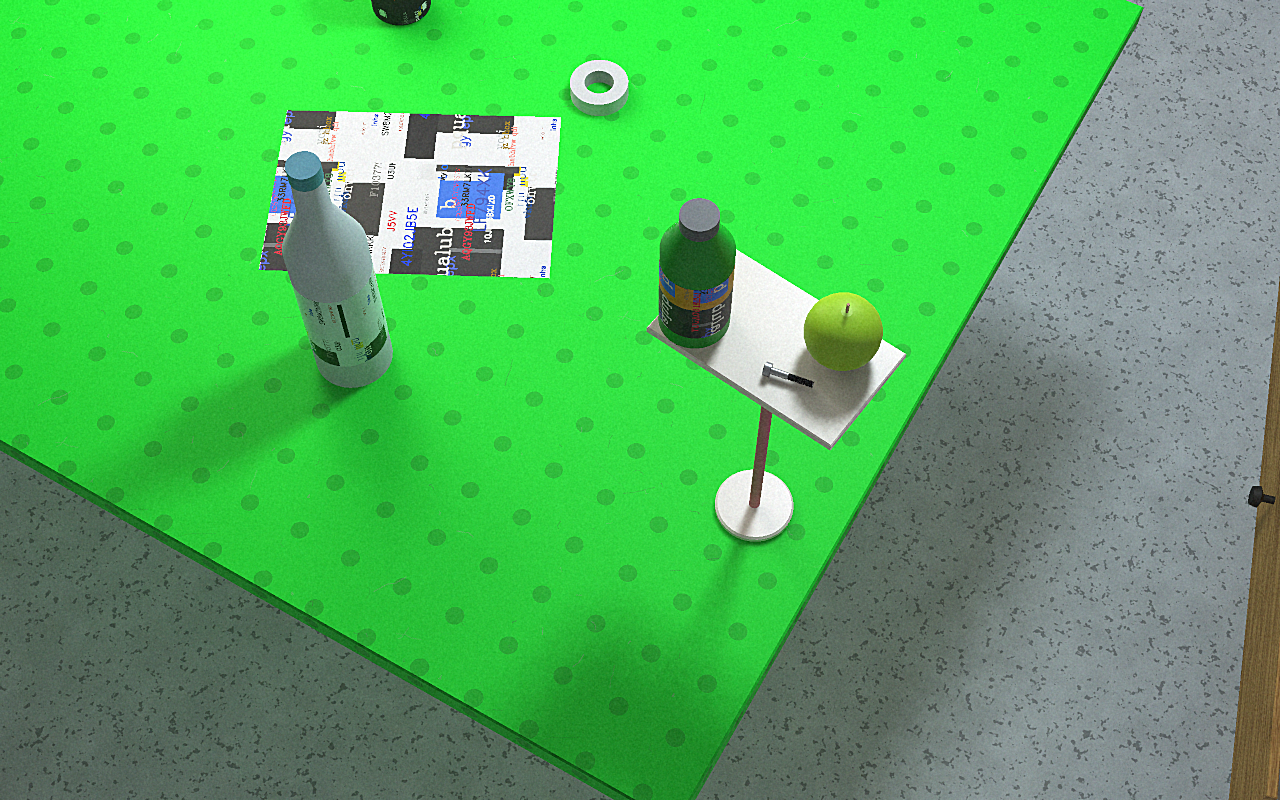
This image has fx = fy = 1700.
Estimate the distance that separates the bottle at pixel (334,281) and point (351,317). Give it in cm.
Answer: 6 cm.
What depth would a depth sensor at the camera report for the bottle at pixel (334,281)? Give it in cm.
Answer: 151 cm.
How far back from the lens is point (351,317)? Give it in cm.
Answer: 156 cm.
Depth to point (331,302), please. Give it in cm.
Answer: 153 cm.
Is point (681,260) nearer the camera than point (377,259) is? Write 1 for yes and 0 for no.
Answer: 1
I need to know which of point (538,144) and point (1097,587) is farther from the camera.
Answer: Point (1097,587).
